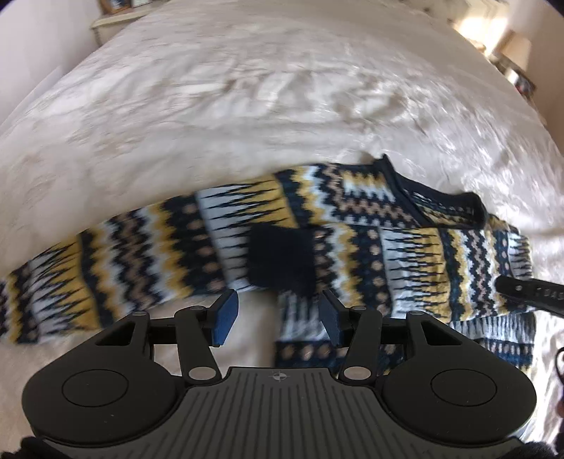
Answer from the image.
Could you check which is nearer to the camera, the spot at pixel (240, 195) or the spot at pixel (206, 273)? The spot at pixel (206, 273).
Work out how far the spot at pixel (367, 90) is from the camera's viewpoint. About 42.3cm.
What's the as-the-crow-flies distance from the spot at pixel (386, 252) to the spot at pixel (441, 154)? About 24.3cm, straight-line.
What's the length of the vector from the spot at pixel (240, 195) to the spot at pixel (206, 273)? My estimate is 8.9cm.
Distance of the spot at pixel (367, 90) relative to the spot at pixel (390, 248)? Estimated: 33.6cm.
Nearer to camera: the spot at pixel (441, 154), or the spot at pixel (323, 249)? That would be the spot at pixel (323, 249).
